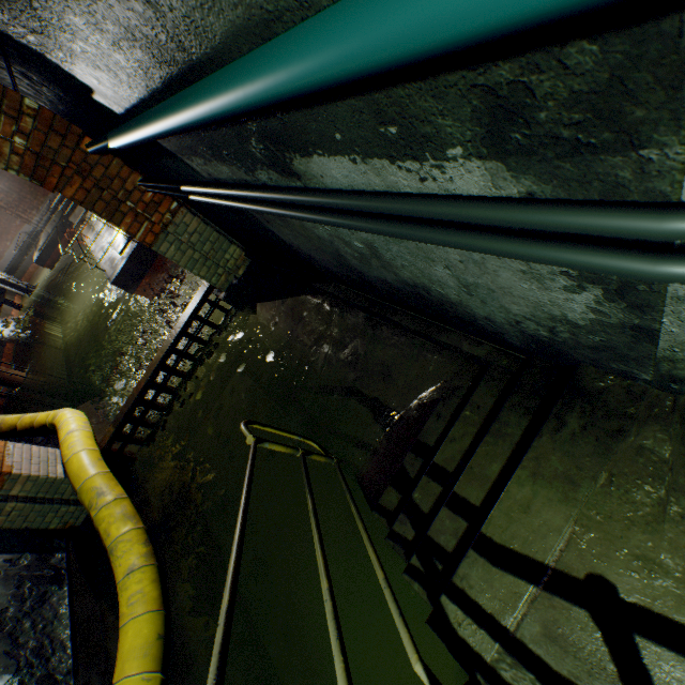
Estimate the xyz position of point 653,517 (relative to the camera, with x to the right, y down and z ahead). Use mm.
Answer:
(1164, 655, 1282)

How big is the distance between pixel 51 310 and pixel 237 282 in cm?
4046

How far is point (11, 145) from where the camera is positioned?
10.4ft

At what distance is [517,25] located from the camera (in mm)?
385

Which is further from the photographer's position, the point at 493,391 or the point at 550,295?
the point at 493,391

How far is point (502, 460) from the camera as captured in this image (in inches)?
70.9

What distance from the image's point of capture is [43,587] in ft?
12.8

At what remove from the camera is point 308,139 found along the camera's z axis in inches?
44.4

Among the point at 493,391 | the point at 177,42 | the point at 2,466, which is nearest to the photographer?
the point at 177,42

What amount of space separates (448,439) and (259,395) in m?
2.92

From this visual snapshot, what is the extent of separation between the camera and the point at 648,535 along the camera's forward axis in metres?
1.27

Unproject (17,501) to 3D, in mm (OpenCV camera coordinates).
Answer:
(-3964, 1940, 4180)

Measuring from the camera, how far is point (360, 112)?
86 cm

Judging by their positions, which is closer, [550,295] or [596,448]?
[550,295]

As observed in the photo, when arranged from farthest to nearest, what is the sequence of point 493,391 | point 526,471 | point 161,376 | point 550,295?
point 161,376, point 493,391, point 526,471, point 550,295

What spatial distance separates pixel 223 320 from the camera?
5.45m

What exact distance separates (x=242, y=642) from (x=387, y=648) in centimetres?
143

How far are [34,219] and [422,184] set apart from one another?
1549 inches

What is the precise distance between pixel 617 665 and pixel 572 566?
0.95ft

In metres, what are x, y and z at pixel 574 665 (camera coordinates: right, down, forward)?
(0.85, 1.18, 1.25)

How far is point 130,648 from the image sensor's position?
3.13 metres

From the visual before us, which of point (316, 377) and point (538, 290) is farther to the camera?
point (316, 377)

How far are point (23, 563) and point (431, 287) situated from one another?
552 centimetres
